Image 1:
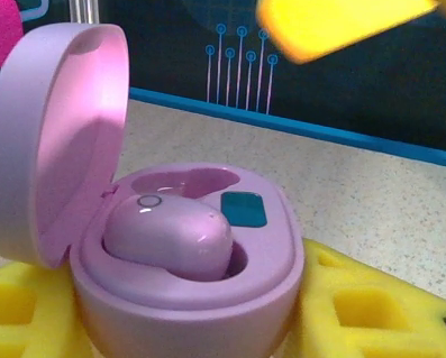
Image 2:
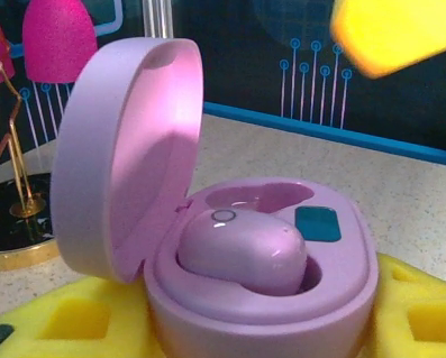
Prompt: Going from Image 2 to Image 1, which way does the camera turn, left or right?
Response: right

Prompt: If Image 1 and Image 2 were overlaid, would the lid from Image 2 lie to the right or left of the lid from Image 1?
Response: right

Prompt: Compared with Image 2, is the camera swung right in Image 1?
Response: yes

